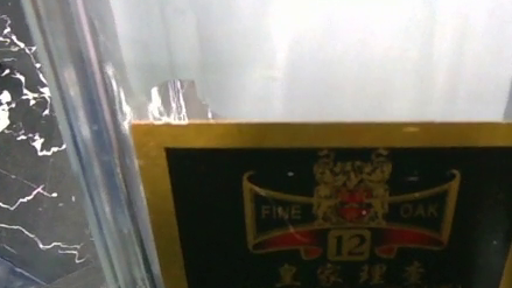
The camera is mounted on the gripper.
* **fingertip distance (the gold label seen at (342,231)) (centimeters):** 9
